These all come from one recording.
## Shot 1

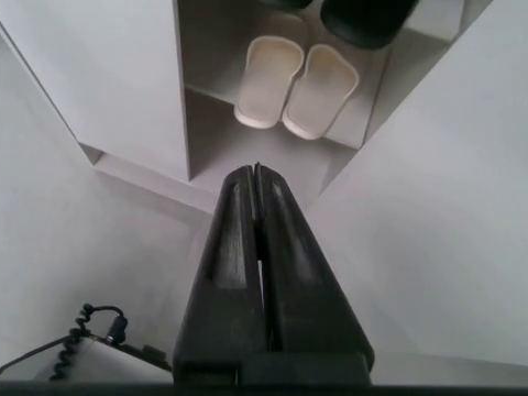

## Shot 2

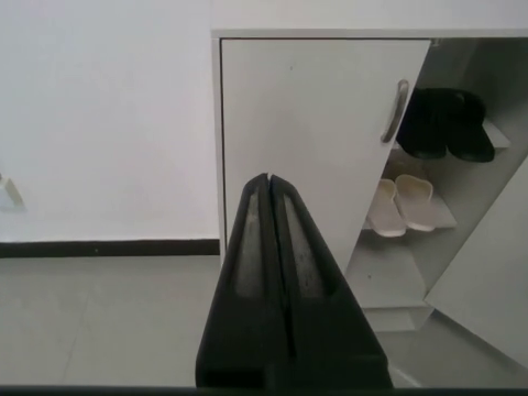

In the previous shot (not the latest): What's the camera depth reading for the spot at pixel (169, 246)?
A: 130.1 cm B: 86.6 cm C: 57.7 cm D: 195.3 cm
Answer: B: 86.6 cm
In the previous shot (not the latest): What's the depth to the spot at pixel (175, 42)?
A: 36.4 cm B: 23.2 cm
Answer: A: 36.4 cm
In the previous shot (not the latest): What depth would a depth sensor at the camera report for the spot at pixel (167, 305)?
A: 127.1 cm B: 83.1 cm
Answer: B: 83.1 cm
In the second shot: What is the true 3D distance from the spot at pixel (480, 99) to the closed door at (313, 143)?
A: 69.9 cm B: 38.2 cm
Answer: B: 38.2 cm
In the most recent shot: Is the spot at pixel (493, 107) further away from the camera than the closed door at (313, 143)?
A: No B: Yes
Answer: B: Yes
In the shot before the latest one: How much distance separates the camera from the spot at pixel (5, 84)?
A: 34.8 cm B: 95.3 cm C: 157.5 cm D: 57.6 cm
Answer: B: 95.3 cm
